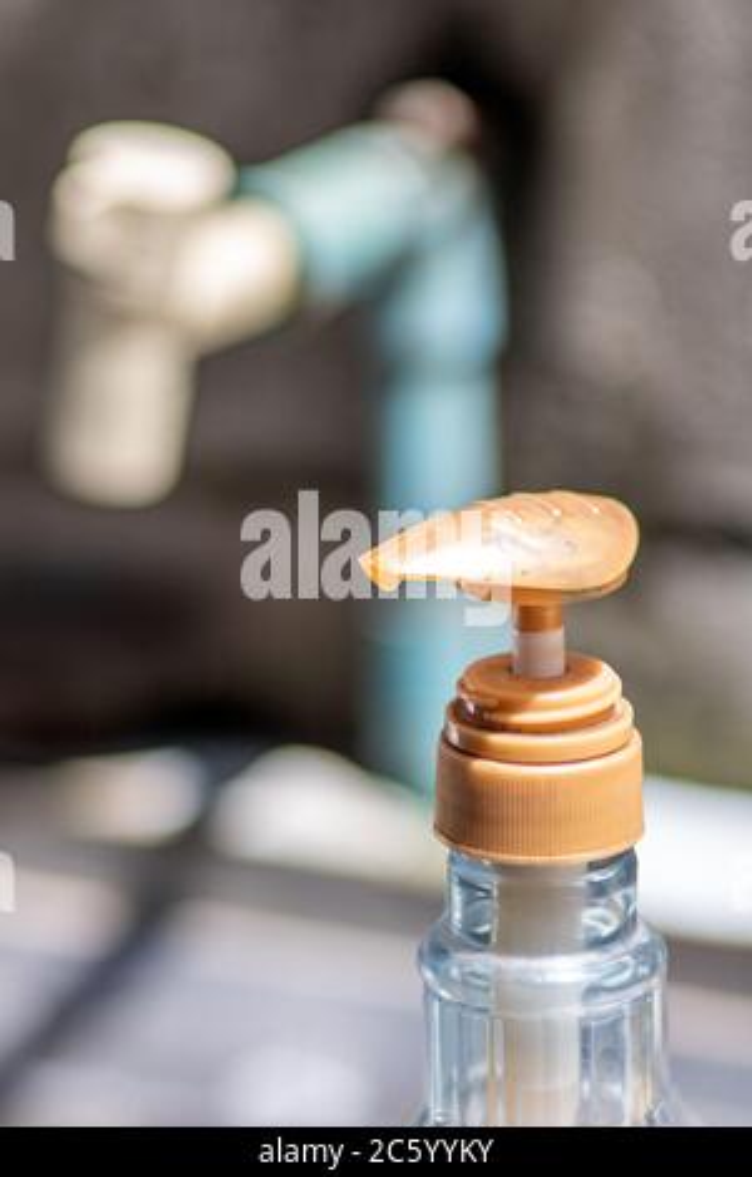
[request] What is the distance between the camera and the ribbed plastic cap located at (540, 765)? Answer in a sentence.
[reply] I'd estimate 43.3 centimetres.
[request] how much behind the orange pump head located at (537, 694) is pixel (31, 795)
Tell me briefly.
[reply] By about 25.8 centimetres.
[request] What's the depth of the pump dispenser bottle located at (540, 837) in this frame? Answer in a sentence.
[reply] It's roughly 43.4 centimetres from the lens.
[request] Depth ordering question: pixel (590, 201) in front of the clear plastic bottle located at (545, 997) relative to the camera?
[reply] No
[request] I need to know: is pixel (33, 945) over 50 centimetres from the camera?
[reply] Yes
